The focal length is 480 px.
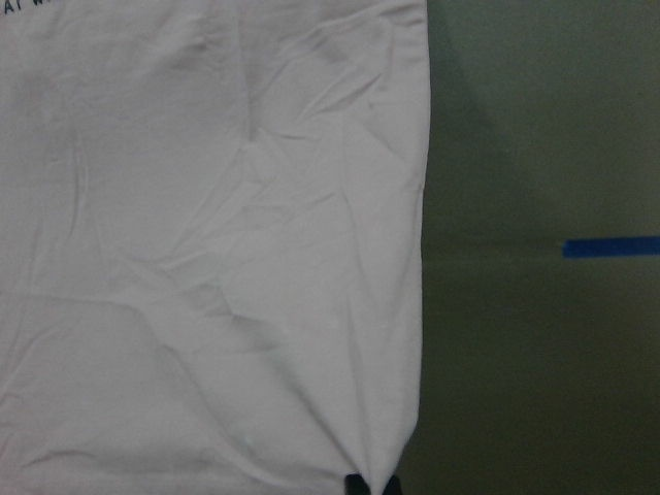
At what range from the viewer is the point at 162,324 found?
265mm

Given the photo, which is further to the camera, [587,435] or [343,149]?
[587,435]

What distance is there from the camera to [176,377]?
0.258 metres

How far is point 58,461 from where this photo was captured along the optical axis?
0.268 meters

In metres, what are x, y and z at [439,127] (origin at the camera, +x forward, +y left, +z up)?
(0.272, -0.062, 0.068)

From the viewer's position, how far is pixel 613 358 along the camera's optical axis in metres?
0.266

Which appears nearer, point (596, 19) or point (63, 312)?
point (596, 19)

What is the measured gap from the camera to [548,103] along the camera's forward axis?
260mm

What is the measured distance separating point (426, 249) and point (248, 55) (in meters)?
0.150

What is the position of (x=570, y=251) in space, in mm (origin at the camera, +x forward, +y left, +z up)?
(265, -133, -3)

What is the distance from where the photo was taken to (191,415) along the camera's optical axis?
252mm

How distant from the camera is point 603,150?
0.843ft

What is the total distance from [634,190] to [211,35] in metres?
0.248

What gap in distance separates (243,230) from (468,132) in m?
0.137

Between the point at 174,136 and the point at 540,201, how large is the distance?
0.214m

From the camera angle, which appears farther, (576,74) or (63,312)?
(63,312)

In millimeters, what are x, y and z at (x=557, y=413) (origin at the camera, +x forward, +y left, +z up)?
(276, -131, -97)

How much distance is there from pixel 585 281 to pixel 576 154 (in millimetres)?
70

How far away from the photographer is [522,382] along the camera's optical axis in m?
0.278

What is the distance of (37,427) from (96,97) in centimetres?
19.9

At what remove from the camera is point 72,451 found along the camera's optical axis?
0.267 m
